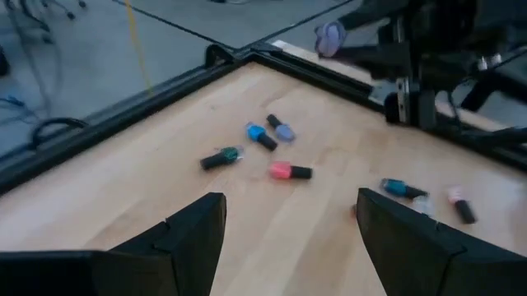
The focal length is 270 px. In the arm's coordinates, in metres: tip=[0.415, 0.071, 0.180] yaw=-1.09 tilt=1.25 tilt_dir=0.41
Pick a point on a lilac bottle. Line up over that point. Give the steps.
Lilac bottle: at (329, 37)
Spot straight below the gripper: below the image
Gap right in the image ≈ 0.040 m
Gap up in the image ≈ 0.164 m
Image right, in the arm's axes = (cos(yaw), sin(yaw)) = (cos(-1.09), sin(-1.09)) = (0.462, -0.887)
Image up, in the arm's axes = (-sin(yaw), cos(yaw)) = (0.887, 0.462)
Move = gap right × image right + gap up × image up = 0.040 × (0.462, -0.887) + 0.164 × (0.887, 0.462) = (0.164, 0.040) m
New position = tip + move = (0.415, 0.071) + (0.164, 0.040) = (0.579, 0.111) m
Length of the move = √(0.164² + 0.040²) = 0.169 m
Lined up before moving (within 0.02 m)? 0.169 ≥ 0.02, so no
